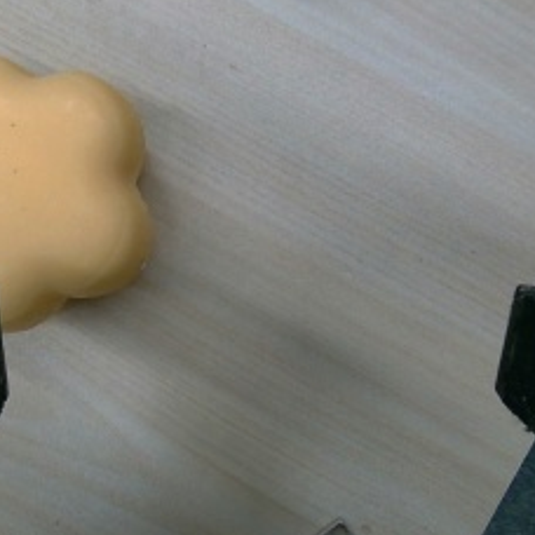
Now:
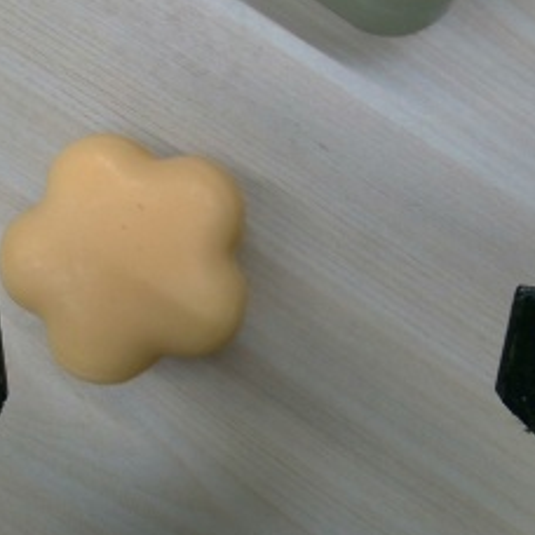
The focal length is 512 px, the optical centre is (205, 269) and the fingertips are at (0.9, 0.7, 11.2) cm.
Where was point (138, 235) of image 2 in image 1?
[13, 157]
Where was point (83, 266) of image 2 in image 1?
out of view
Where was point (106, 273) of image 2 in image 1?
out of view
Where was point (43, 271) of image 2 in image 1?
out of view
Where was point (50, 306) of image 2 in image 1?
out of view
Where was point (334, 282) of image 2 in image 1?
[255, 212]
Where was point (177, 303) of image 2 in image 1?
[60, 230]
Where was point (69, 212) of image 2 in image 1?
out of view
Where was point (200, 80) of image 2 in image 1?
[97, 6]
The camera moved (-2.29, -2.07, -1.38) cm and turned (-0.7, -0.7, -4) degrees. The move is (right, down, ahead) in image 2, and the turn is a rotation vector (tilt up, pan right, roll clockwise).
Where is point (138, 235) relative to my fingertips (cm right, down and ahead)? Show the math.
In image 1: (13, 157)
Lens distortion: small
With the camera's turn undone = (13, 157) rotated by (0.7, 0.7, 4) degrees = (28, 138)
Parallax in x = 28 − 138 = -110 px
Pixels from centre = 28 − 205 = -177 px
Depth = (focal length × move right − pixels from centre × move ahead) / parallax = (512 × (-2.29) − (-177) × (-1.38)) / (-110) = (-1172.48 − 244.26) / (-110) = -1416.74 / (-110) = 12.9 cm
Right of the camera = (x − centre x) × depth / focal length = (138 − 205) × 12.9 / 512 = -1.7 cm
Down from the camera = (y − centre y) × depth / focal length = (235 − 269) × 12.9 / 512 = -0.9 cm
Offset = (right, down, depth) − fingertips = (-1.7, -0.9, 12.9) − (0.9, 0.7, 11.2) = (-2.6, -1.6, 1.7) cm
Between the fingers? no
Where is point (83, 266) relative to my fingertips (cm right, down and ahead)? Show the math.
In image 1: out of view, so can't triangulate
Estimated depth ≈ 12.8 cm
Right of the camera = (x − centre x) × depth / focal length = (83 − 205) × 12.8 / 512 = -3.1 cm
Down from the camera = (y − centre y) × depth / focal length = (266 − 269) × 12.8 / 512 = -0.1 cm
Offset = (right, down, depth) − fingertips = (-3.1, -0.1, 12.8) − (0.9, 0.7, 11.2) = (-4.0, -0.8, 1.6) cm
Between the fingers? no
